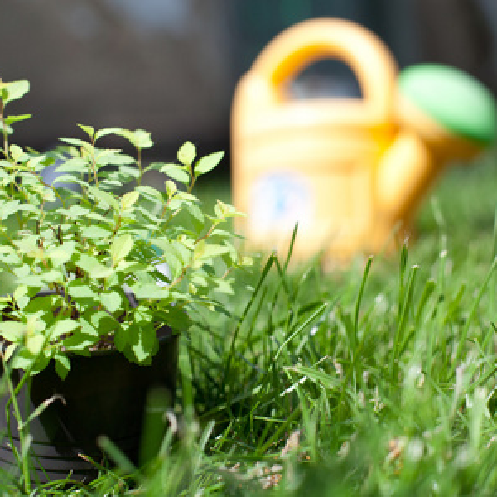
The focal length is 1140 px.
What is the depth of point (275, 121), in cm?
104.9
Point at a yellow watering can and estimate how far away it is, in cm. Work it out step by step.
Position in the image: (345, 141)
Endpoints: (232, 184), (484, 88)
Span in pixels = √((484 − 232)² + (184 − 88)²) = 270 px
Physical span ≈ 24.7 cm
Distance = focal length × physical span / span in pixels = 1140 × 24.7 / 270 = 104.3 cm
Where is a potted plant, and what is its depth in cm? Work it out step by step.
Position in the image: (80, 284)
Endpoints: (63, 476), (93, 128)
Span in pixels = √((93 − 63)² + (476 − 128)²) = 349 px
Physical span ≈ 19.2 cm
Distance = focal length × physical span / span in pixels = 1140 × 19.2 / 349 = 62.7 cm
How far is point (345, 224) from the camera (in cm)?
104.1
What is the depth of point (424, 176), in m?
1.026
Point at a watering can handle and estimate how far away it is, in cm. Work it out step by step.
Position in the image: (332, 47)
Endpoints: (265, 47), (395, 73)
Span in pixels = √((395 − 265)² + (73 − 47)²) = 133 px
Physical span ≈ 12.4 cm
Distance = focal length × physical span / span in pixels = 1140 × 12.4 / 133 = 106.3 cm
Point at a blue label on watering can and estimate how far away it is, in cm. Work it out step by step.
Position in the image: (280, 201)
Endpoints: (250, 214), (312, 189)
Span in pixels = √((312 − 250)² + (214 − 189)²) = 67 px
Physical span ≈ 6.1 cm
Distance = focal length × physical span / span in pixels = 1140 × 6.1 / 67 = 103.8 cm
